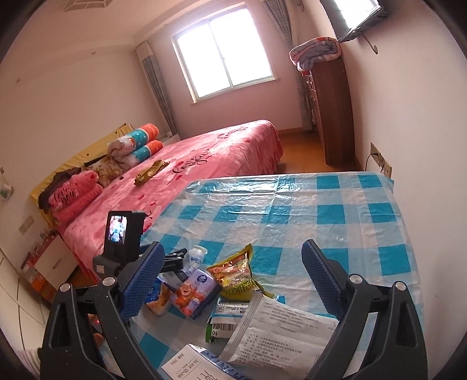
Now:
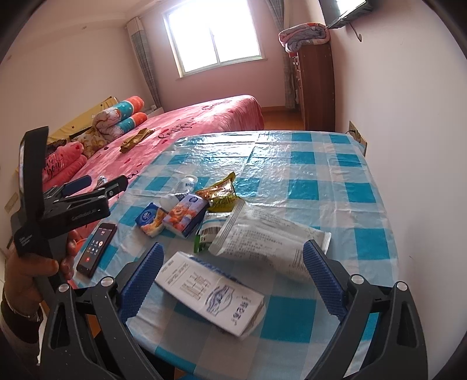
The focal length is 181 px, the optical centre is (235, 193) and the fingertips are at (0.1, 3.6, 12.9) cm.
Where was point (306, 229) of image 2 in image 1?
[330, 326]
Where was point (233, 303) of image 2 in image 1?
out of view
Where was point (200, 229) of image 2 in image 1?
[211, 319]
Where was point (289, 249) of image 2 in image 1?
[308, 356]
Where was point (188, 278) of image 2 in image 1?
[199, 375]
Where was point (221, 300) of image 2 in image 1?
out of view
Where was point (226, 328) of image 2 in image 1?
out of view
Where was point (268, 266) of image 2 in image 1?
[283, 372]
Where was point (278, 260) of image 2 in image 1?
[294, 370]
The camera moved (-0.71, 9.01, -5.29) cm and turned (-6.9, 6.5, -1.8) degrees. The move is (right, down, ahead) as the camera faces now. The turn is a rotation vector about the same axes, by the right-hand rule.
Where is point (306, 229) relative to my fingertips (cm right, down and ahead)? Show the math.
In image 1: (330, 326)
Lens distortion: too large to triangulate
Depth by eye ≈ 22.6 cm
Right of the camera ≈ 9.5 cm
Down from the camera ≈ 4.8 cm
Offset = (right, down, depth) - fingertips = (9.5, 4.8, 22.6) - (0.1, 3.6, 12.9) = (9.4, 1.2, 9.7) cm
Would closing now pinch that exact spot? no
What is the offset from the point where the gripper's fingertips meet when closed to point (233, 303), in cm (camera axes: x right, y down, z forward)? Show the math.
In image 1: out of view, so can't triangulate
Depth by eye ≈ 16.3 cm
Right of the camera ≈ -0.1 cm
Down from the camera ≈ 11.4 cm
Offset = (right, down, depth) - fingertips = (-0.1, 11.4, 16.3) - (0.1, 3.6, 12.9) = (-0.2, 7.8, 3.4) cm
Would closing now pinch that exact spot? no
